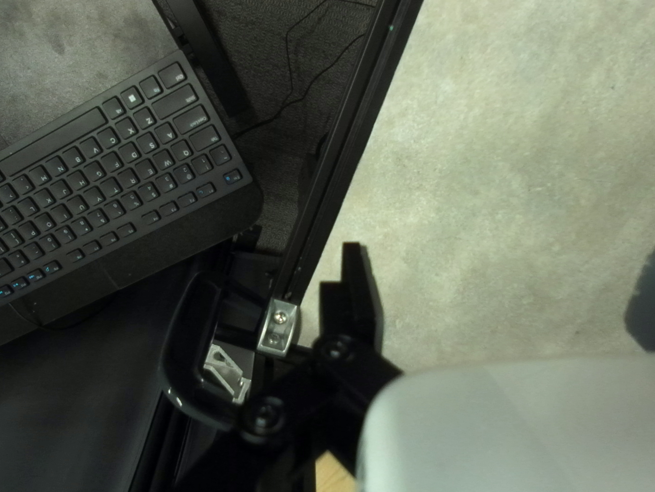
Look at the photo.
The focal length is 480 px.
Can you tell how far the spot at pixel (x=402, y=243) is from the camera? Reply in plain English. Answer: Judging by eye, the spot at pixel (x=402, y=243) is 305 millimeters from the camera.
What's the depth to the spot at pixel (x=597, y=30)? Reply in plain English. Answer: From the lens, the spot at pixel (x=597, y=30) is about 260 millimeters away.
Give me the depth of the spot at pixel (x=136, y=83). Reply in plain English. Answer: The distance between the lens and the spot at pixel (x=136, y=83) is 408 millimeters.
